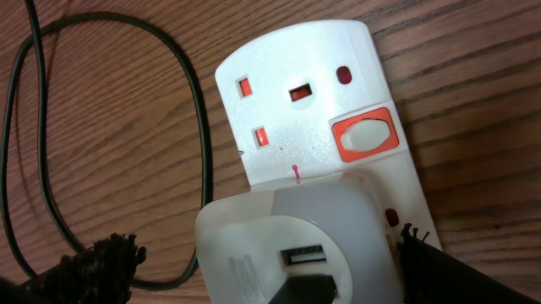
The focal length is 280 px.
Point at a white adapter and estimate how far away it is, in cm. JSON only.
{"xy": [318, 132], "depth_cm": 10.5}
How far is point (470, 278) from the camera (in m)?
0.065
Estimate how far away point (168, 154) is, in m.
0.173
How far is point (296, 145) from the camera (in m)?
0.109
